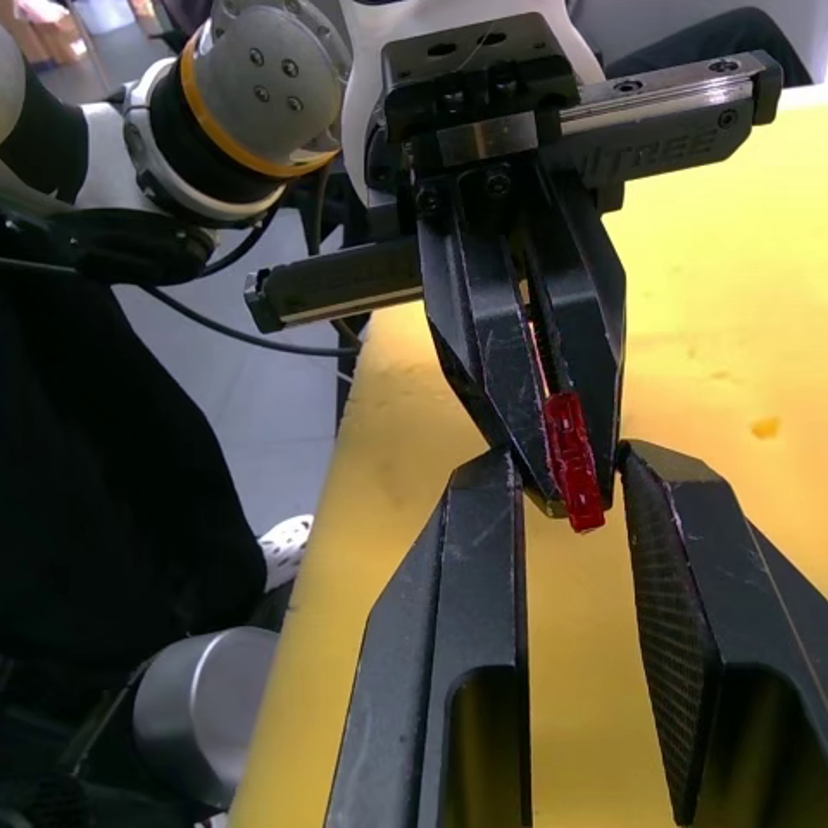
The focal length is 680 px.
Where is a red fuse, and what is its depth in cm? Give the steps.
Location: (570, 447)
Edges: (557, 394), (586, 530)
Size in the image = sqrt((586 - 557)^2 + (530 - 394)^2) = 139 px
True size: about 1.9 cm
Distance from the camera = focal length * true size / size in the image = 680 * 1.9 / 139 = 9.3 cm
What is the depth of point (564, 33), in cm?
15.2
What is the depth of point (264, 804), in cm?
19.0
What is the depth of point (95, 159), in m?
0.27
